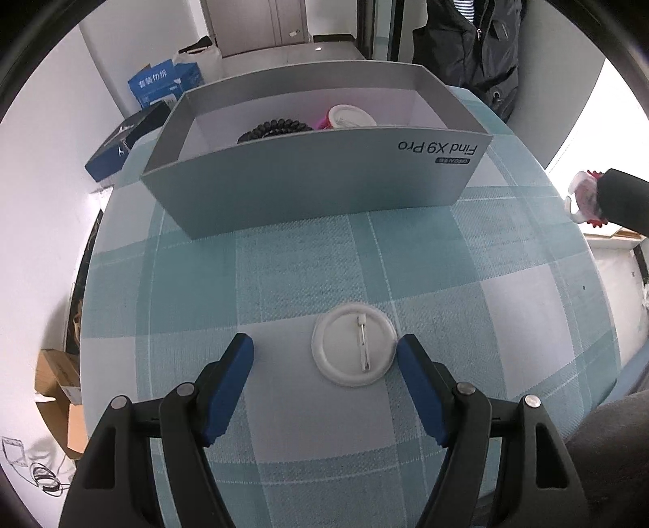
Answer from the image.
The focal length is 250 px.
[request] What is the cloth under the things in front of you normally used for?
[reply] It is used to cover and protect a table.
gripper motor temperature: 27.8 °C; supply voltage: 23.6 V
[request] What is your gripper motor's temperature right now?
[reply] My gripper motor is at 27.8 °C.
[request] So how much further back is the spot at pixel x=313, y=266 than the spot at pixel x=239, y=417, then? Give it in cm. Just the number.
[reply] 3.0
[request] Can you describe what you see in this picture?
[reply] A gripper with blue pads reaches toward a round white badge with a pin on a checked cloth, with an open grey box behind it.
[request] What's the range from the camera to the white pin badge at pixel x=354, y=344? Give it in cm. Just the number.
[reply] 12.0
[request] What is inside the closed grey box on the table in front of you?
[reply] The box is open, not closed; it holds a dark coiled item and a pink and white object.
